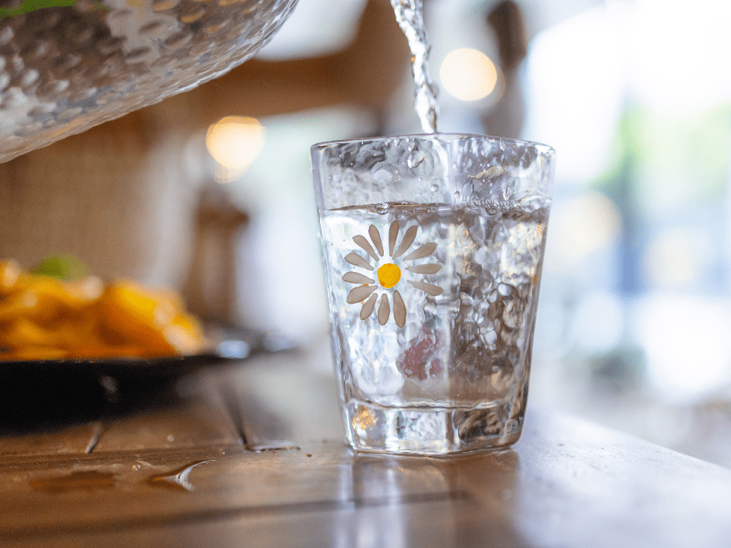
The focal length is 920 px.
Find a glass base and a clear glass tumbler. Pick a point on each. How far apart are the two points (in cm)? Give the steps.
Glass base: at (432, 429), depth ≈ 25.7 cm
Clear glass tumbler: at (432, 284), depth ≈ 25.8 cm
Offset in the image plane ≈ 4.0 cm
Depth offset = 25.8 - 25.7 = 0.1 cm
Distance = √(offset in the image plane² + depth offset²) = √(4.0² + 0.1²) = 4.0 cm
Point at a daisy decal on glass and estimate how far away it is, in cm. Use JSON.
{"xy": [387, 273], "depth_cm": 26.2}
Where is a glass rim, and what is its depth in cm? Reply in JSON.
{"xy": [431, 136], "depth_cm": 25.5}
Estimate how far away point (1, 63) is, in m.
0.224
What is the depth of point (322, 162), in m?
0.272
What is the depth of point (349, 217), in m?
0.267
